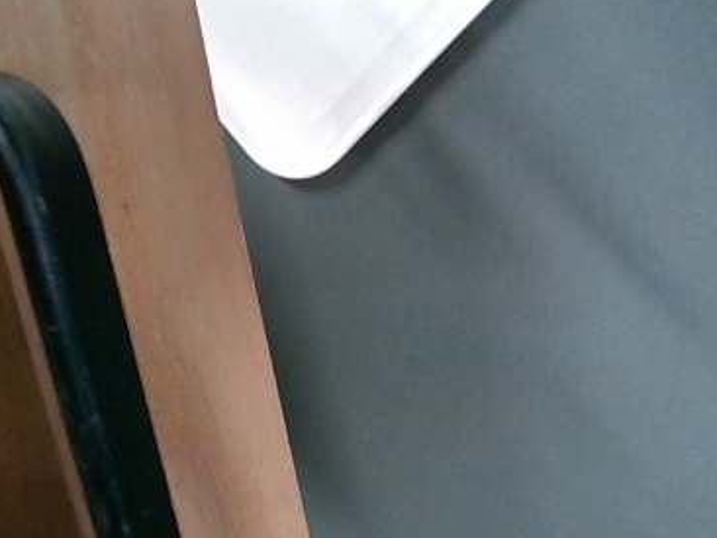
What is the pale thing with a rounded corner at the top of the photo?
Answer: It is a smooth white item, only partly in view, that can't be identified for certain.
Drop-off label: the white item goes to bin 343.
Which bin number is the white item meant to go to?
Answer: Bin 343
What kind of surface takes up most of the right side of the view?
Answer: A plain dark grey surface
Estimate the distance from the camera to pixel column 384, row 0. (Unit: cm) A rough figure will do.
Answer: 35 cm
How far from the camera would you say the spot near column 81, row 343 is? (Unit: cm) A rough figure will do.
Answer: 11 cm
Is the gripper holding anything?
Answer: No gripper can be clearly made out, and nothing is plainly being held.
